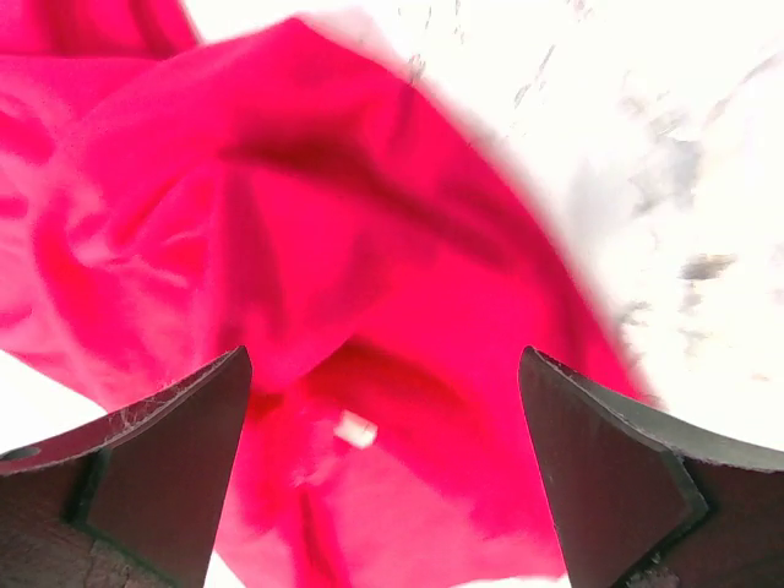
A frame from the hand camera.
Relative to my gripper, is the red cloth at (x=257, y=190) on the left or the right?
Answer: Left.
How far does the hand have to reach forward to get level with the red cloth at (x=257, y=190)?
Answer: 5.9 cm.
